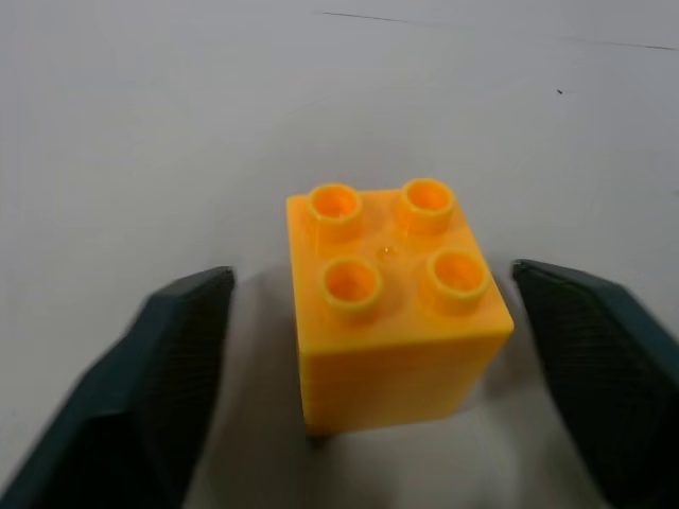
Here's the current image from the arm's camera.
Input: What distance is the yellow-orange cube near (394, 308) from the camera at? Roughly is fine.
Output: 7 centimetres
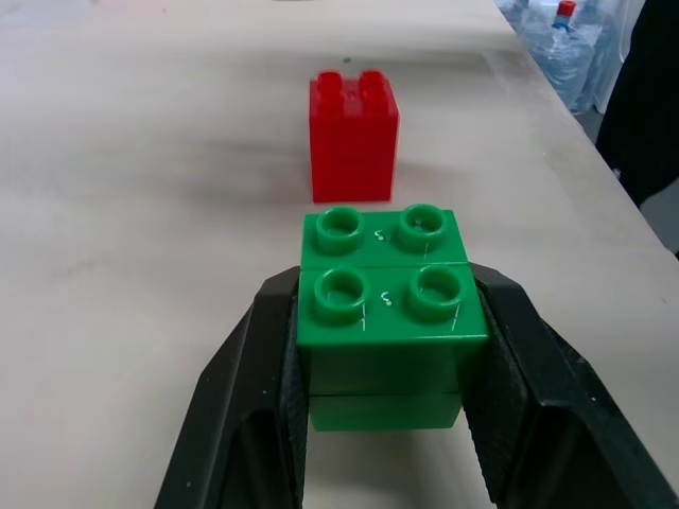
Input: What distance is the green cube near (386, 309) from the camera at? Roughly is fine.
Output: 7 centimetres
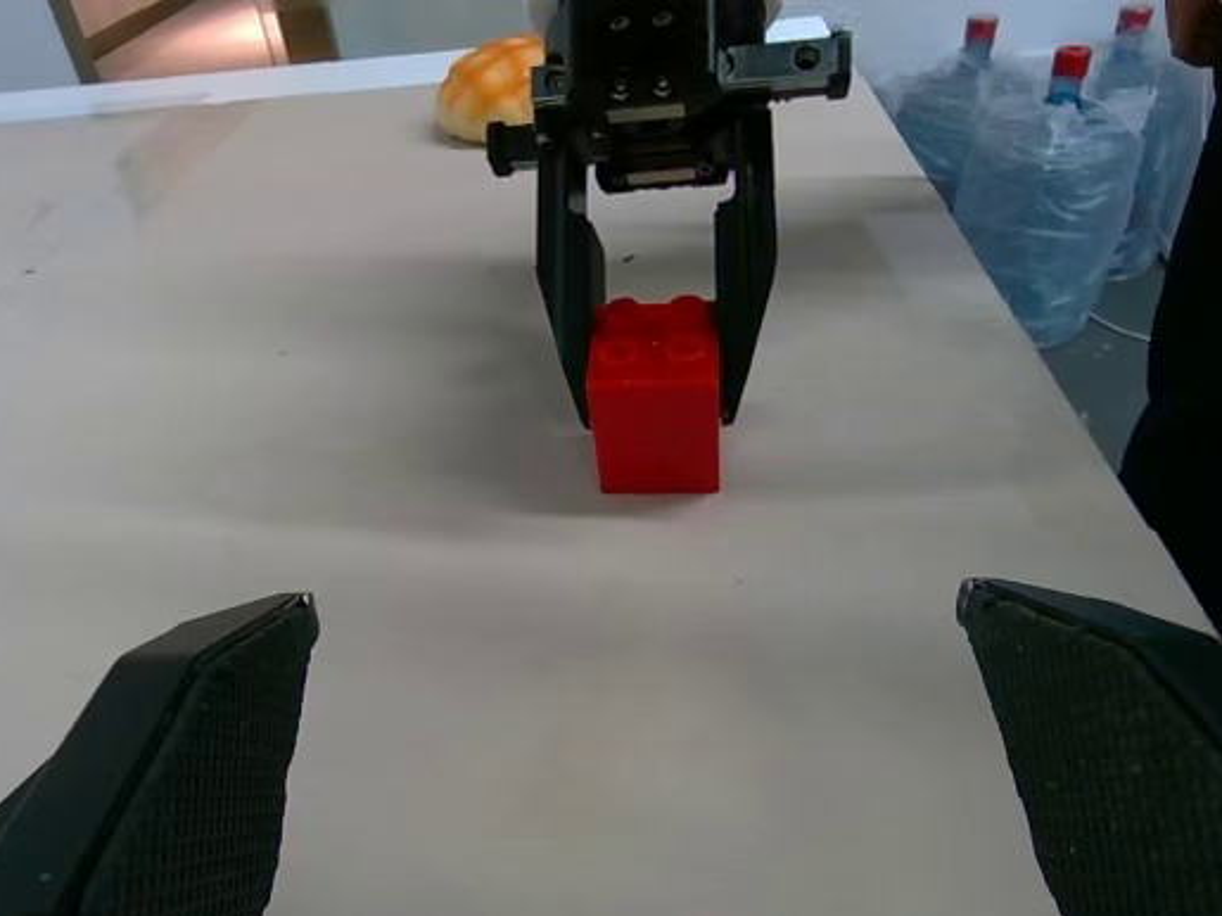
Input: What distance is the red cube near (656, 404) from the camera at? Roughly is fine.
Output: 22 centimetres
